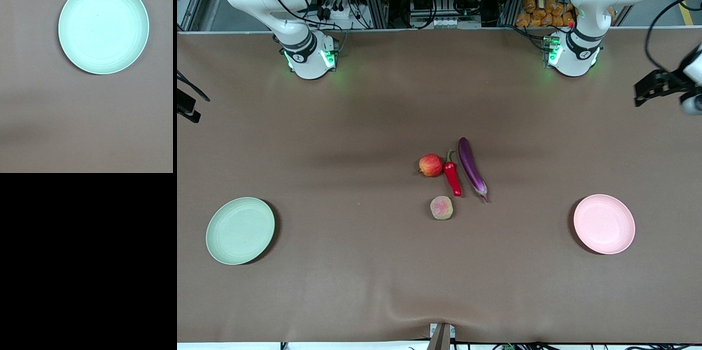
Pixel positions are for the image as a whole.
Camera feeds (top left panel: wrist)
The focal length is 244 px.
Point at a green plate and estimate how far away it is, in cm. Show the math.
Location: (104, 27)
Endpoints: (58, 28), (149, 28)
Size in pixels = 149 - 58 = 91 px
Actual size ~ 22.6 cm
Distance from the camera = focal length * actual size / size in pixels = 244 * 22.6 / 91 = 60.6 cm
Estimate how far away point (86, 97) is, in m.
0.644
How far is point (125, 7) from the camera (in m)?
0.610
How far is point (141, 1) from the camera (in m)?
0.612
